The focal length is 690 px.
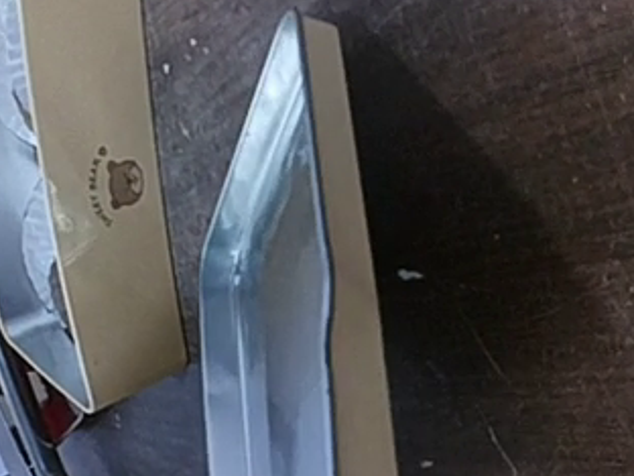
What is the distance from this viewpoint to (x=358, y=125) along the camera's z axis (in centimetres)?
18.9

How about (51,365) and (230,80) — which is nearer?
(230,80)

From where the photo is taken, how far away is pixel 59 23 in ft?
0.75

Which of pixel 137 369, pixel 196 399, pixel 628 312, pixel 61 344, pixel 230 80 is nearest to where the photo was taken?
pixel 628 312

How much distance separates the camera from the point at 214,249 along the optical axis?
0.793 feet

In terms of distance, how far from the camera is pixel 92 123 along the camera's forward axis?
246 millimetres

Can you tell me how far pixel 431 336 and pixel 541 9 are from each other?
9.5 cm

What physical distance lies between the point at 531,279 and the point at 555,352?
2.0cm

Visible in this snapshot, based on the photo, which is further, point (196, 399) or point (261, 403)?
point (196, 399)

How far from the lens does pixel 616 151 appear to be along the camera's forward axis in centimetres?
13.7

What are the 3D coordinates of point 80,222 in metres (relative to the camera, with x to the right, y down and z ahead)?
(-0.089, -0.006, 0.249)

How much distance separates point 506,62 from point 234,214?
108 millimetres

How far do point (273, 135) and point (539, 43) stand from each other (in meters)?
0.08

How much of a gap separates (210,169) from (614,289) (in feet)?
0.49

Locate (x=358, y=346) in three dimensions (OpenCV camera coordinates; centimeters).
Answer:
(0.7, 1.8, 11.4)

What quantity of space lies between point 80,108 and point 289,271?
0.10 meters

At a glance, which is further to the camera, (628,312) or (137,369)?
(137,369)

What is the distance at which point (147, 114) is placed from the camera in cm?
26.3

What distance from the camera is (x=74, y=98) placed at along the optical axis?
0.24m

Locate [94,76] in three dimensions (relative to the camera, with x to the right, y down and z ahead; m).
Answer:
(-0.083, -0.059, 0.242)

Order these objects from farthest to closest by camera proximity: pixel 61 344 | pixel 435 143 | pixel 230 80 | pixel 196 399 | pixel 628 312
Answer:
pixel 61 344 > pixel 196 399 > pixel 230 80 > pixel 435 143 > pixel 628 312

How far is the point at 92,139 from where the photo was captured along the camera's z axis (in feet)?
0.81

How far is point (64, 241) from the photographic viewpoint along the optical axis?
0.24 m
